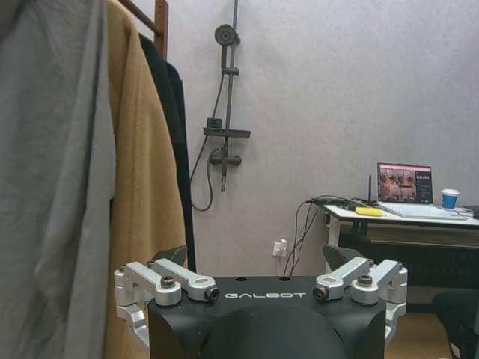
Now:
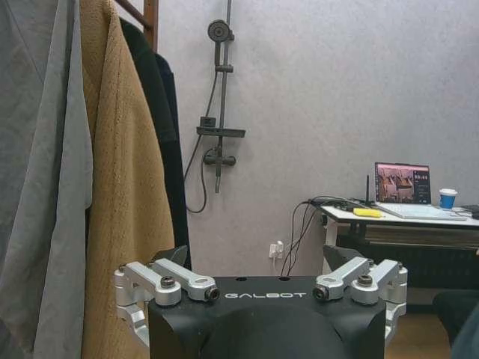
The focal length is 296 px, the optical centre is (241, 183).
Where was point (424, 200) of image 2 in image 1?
[426, 200]
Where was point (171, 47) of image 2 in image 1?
[179, 51]
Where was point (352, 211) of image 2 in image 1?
[354, 210]
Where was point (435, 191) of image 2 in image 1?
[438, 191]
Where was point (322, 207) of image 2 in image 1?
[325, 206]
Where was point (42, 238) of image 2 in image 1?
[74, 223]
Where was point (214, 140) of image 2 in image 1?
[220, 141]
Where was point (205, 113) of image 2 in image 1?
[211, 114]
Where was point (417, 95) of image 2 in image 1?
[419, 97]
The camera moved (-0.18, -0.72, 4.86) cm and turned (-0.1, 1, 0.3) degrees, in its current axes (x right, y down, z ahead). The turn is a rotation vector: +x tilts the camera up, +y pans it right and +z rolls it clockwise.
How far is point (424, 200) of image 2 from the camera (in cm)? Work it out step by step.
In image 1: (426, 200)
Lens distortion: small
Corrected for the turn = (426, 200) rotated by (0.1, -1, -0.3) degrees = (419, 198)
Shift in x = 419 - 424 = -5 px, too small to triangulate
Estimated depth ~ 167.4 cm
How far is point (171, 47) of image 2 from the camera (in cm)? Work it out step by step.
In image 1: (179, 51)
Lens distortion: small
Corrected for the turn = (179, 51) rotated by (0.1, -1, -0.3) degrees = (173, 50)
Shift in y = 50 - 47 = 3 px, too small to triangulate
Estimated depth ~ 171.8 cm
